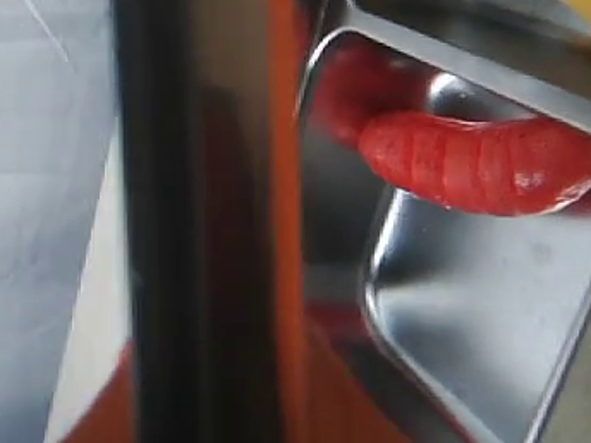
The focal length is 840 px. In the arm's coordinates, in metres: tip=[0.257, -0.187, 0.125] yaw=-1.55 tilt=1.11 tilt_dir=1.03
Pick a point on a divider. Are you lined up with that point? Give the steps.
Divider: pixel (481, 62)
Going straight down, the gripper lands: right of the image
Offset right in the image ≈ -0.052 m
Offset up in the image ≈ 0.074 m
Image right, in the arm's axes = (cos(yaw), sin(yaw)) = (cos(-1.55), sin(-1.55)) = (0.021, -1.000)
Image up, in the arm's axes = (-sin(yaw), cos(yaw)) = (1.000, 0.021)
Move = offset right × image right + offset up × image up = -0.052 × (0.021, -1.000) + 0.074 × (1.000, 0.021) = (0.073, 0.054) m
Target = tip + move = (0.257, -0.187) + (0.073, 0.054) = (0.330, -0.133) m
Distance to move = √(0.073² + 0.054²) = 0.091 m
Lined up (within 0.02 m)? 0.091 ≥ 0.02, so no
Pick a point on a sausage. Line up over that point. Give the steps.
Sausage: pixel (481, 160)
Going straight down, the gripper lands: right of the image
Offset right in the image ≈ -0.068 m
Offset up in the image ≈ 0.050 m
Image right, in the arm's axes = (cos(yaw), sin(yaw)) = (cos(-1.55), sin(-1.55)) = (0.021, -1.000)
Image up, in the arm's axes = (-sin(yaw), cos(yaw)) = (1.000, 0.021)
Move = offset right × image right + offset up × image up = -0.068 × (0.021, -1.000) + 0.050 × (1.000, 0.021) = (0.049, 0.069) m
Target = tip + move = (0.257, -0.187) + (0.049, 0.069) = (0.306, -0.118) m
Distance to move = √(0.049² + 0.069²) = 0.085 m
Lined up already (within 0.02 m)? 0.085 ≥ 0.02, so no
